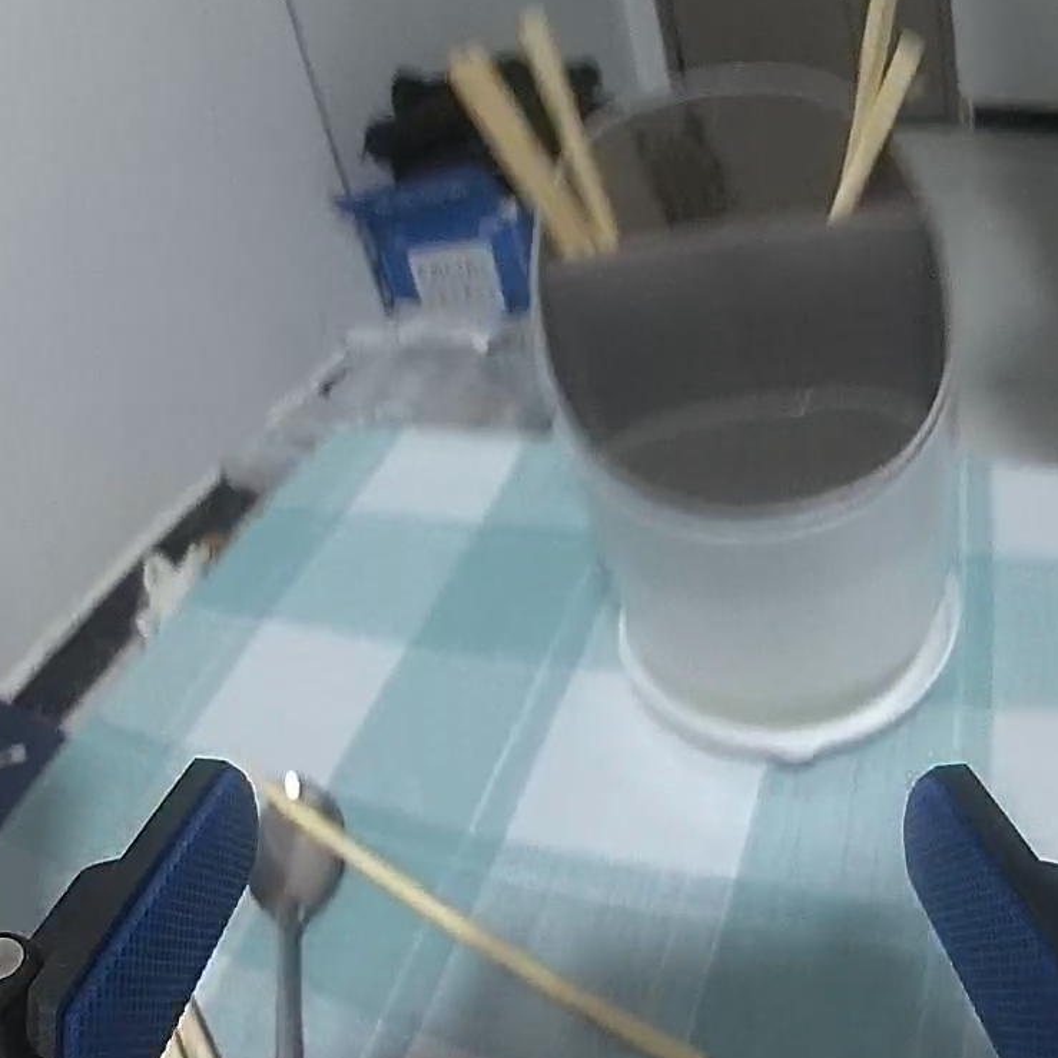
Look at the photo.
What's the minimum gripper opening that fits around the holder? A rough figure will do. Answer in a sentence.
The true width of the holder is 10 centimeters.
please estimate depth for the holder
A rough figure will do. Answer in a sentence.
The holder is at a depth of 20 centimeters.
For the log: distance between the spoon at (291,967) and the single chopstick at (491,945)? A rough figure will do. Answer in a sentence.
The spoon and the single chopstick sit about 7 centimeters from each other.
